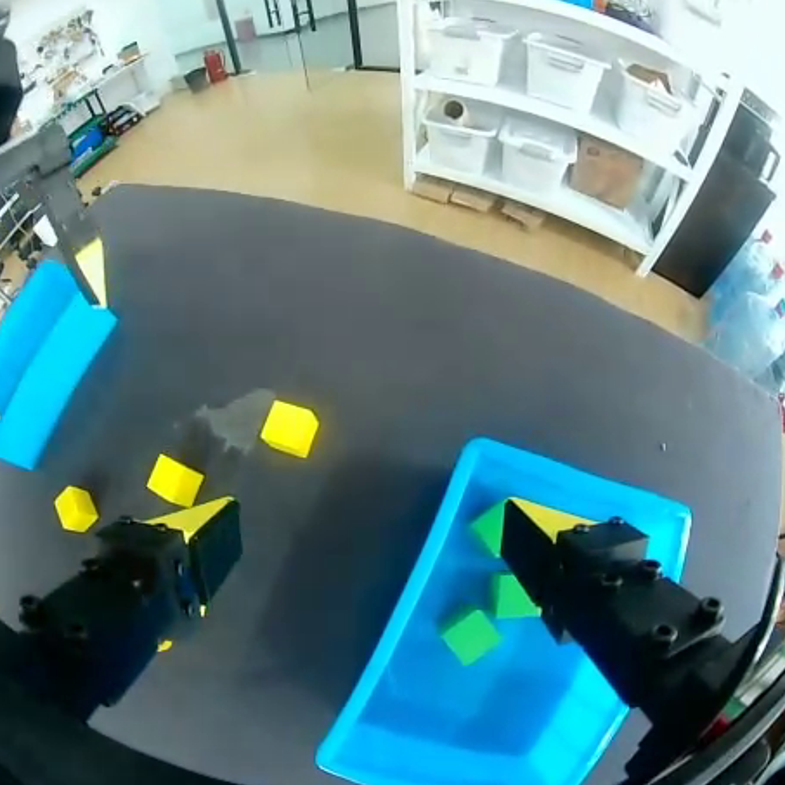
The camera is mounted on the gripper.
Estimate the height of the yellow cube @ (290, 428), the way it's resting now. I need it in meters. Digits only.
0.029
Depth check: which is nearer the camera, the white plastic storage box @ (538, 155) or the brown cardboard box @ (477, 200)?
white plastic storage box
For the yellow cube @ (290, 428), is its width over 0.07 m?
no
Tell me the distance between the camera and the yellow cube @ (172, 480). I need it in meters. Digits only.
0.236
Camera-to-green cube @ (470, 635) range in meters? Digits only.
0.178
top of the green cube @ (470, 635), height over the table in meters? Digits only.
0.039
